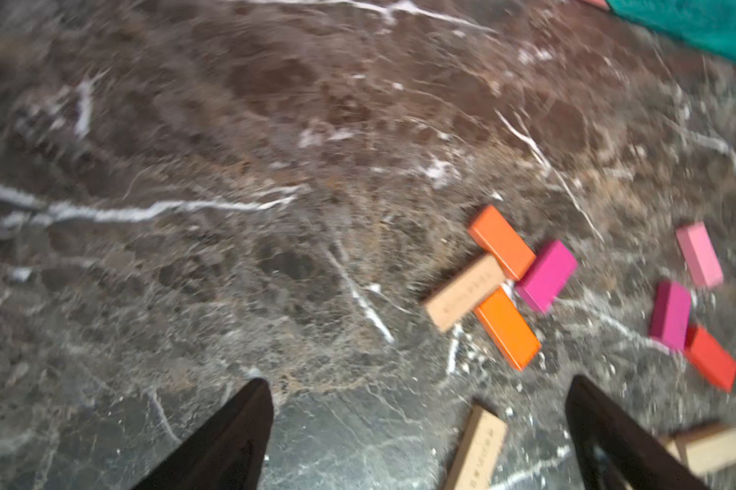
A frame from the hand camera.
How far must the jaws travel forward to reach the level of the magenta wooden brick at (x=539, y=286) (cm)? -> Roughly 17.3 cm
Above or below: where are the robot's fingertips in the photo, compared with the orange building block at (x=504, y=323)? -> Below
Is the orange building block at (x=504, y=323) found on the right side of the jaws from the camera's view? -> Yep
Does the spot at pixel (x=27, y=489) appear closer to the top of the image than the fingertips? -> Nope
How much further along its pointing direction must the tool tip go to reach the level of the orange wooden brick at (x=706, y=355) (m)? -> Roughly 0.175 m
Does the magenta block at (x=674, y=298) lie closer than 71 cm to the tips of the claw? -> Yep
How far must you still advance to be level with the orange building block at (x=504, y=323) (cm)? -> Roughly 14.6 cm
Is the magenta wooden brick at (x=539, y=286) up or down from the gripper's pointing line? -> Down
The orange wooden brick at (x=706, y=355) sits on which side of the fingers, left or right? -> Right
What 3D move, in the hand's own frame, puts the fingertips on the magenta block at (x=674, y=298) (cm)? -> 26.9 cm right, 14.6 cm down and 20.3 cm forward
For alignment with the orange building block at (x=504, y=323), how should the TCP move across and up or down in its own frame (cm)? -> 7.5 cm right and 12.0 cm down
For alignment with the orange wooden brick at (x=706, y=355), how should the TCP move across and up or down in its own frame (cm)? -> 30.0 cm right and 19.3 cm down
